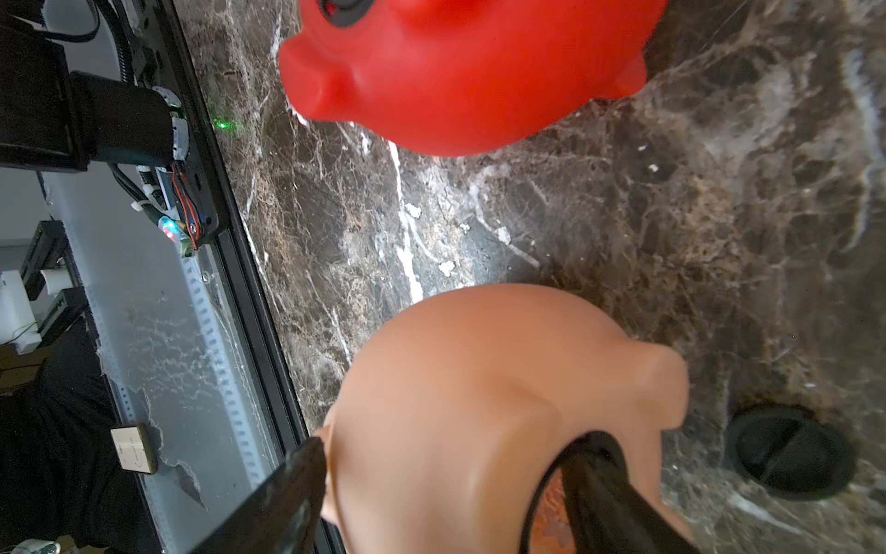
Before approaching the red plastic piggy bank seen at x=457, y=75, the arm must first move 0.3 centimeters right and 9.5 centimeters up.
